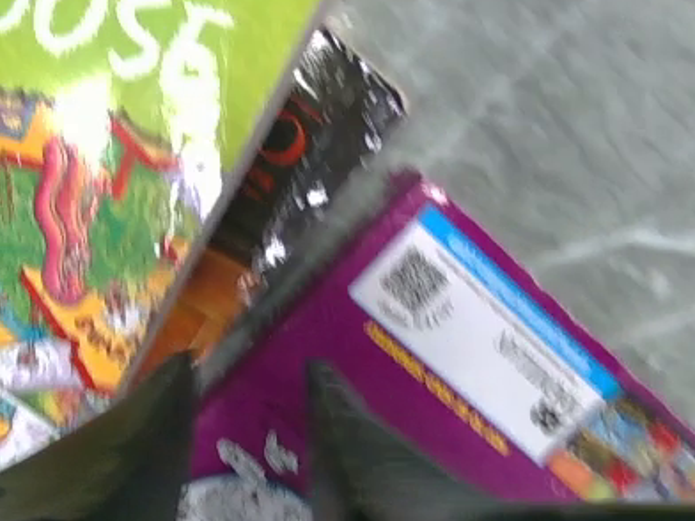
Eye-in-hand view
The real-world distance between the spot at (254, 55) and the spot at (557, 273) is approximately 11 centimeters.
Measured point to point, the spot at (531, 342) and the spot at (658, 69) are 8 centimeters apart.
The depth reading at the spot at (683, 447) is 18 centimeters.
